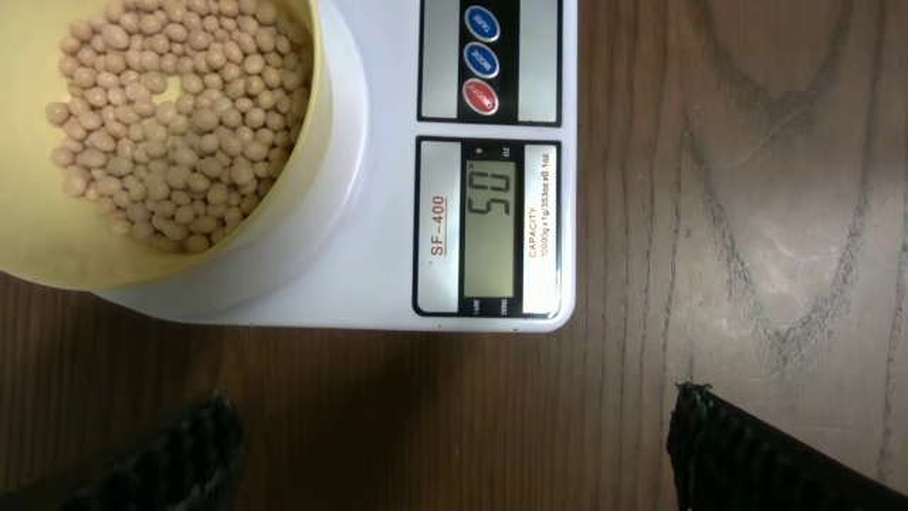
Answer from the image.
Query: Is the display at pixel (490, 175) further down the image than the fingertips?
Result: No.
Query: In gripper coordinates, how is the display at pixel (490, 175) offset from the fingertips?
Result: Head 1.3 cm right, 2.2 cm up and 10.1 cm forward.
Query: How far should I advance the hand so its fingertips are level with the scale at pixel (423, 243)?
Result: The scale at pixel (423, 243): 8.8 cm.
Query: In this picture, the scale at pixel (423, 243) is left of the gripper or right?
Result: My answer: left.
